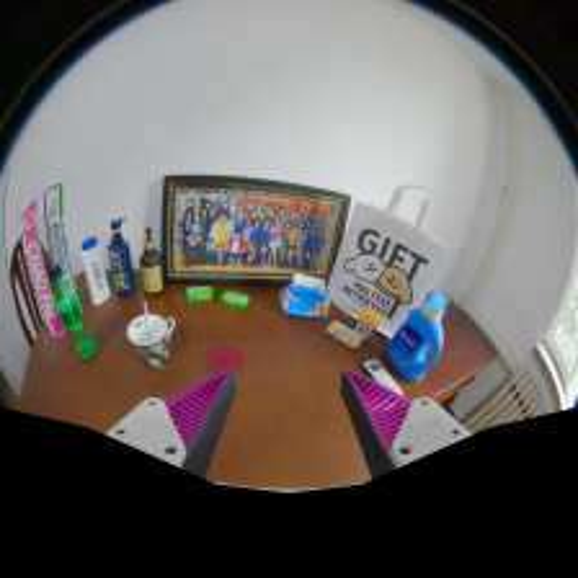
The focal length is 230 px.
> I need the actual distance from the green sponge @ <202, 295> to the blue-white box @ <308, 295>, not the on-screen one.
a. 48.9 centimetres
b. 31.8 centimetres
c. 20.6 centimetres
b.
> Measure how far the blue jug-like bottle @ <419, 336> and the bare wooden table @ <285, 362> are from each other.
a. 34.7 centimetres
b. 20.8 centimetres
a.
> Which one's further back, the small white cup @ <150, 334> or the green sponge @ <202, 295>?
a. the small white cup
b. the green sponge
b.
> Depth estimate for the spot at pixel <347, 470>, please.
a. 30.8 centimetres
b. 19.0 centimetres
a.
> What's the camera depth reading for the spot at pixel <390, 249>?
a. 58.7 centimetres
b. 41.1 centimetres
a.
